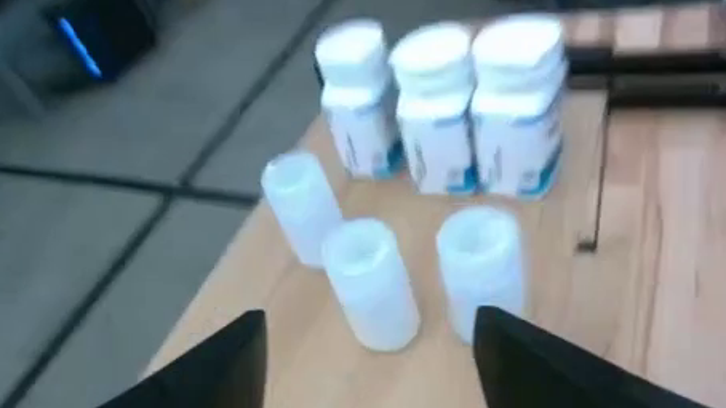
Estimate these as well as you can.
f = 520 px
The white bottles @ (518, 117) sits 25.6 cm from the camera.
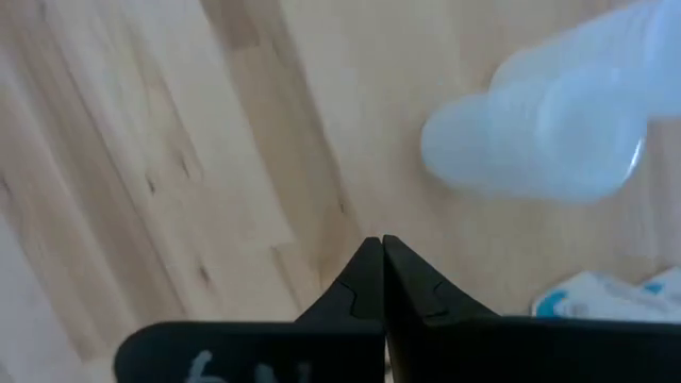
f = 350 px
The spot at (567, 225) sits 32.8 cm from the camera.
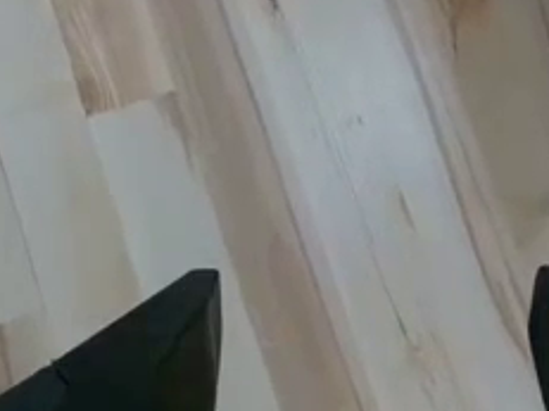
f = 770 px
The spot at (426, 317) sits 36.2 cm from the camera.
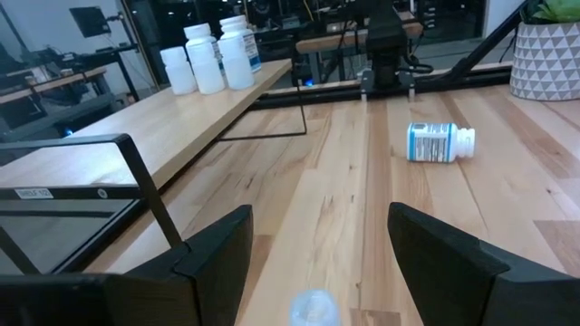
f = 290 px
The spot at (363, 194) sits 38.3 cm from the camera.
